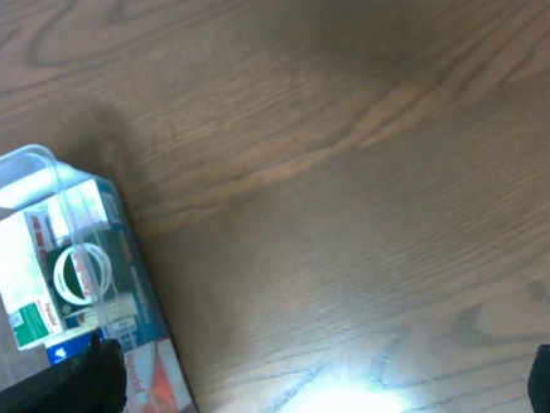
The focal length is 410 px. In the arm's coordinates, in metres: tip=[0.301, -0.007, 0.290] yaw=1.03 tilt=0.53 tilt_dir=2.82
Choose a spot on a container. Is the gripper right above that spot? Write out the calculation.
Container: at (15, 182)
Going straight down, the gripper lands at: (368, 289)
Gap right in the image ≈ -0.319 m
Gap up in the image ≈ 0.096 m
Image right, in the arm's axes = (cos(yaw), sin(yaw)) = (cos(1.03), sin(1.03)) = (0.515, 0.857)
Image up, in the arm's axes = (-sin(yaw), cos(yaw)) = (-0.857, 0.515)
Move = gap right * image right + gap up * image up = -0.319 * (0.515, 0.857) + 0.096 * (-0.857, 0.515) = (-0.247, -0.224) m
New position = tip + move = (0.301, -0.007) + (-0.247, -0.224) = (0.054, -0.231) m
Length of the move = sqrt((-0.247)^2 + (-0.224)^2) = 0.333 m
Lined up (within 0.02 m)? 0.333 >= 0.02, so no
